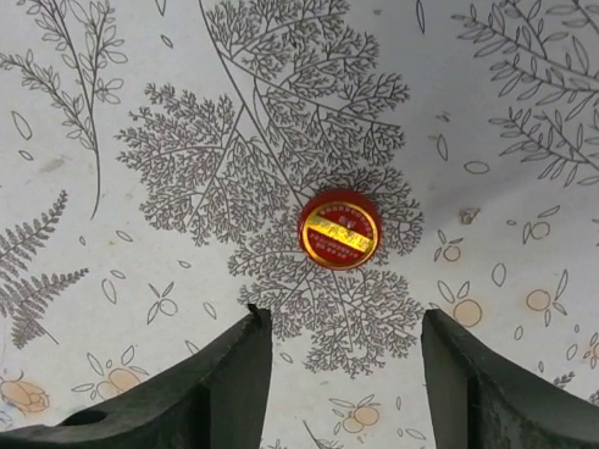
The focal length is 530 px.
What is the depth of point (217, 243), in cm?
17.4
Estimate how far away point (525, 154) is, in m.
0.16
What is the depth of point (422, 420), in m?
0.21
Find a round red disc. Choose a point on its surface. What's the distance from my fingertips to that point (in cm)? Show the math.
Where the fingertips would meet: at (346, 321), depth ≈ 14.9 cm
Round red disc: at (338, 225), depth ≈ 16.1 cm
Ahead = object depth − fingertip depth = 16.1 − 14.9 = 1.2 cm
Right of the fingertips ≈ -0.2 cm
Down from the fingertips ≈ -2.8 cm
Total distance = √(ahead² + right² + down²) = √(1.2² + (-0.2)² + (-2.8)²) = 3.1 cm
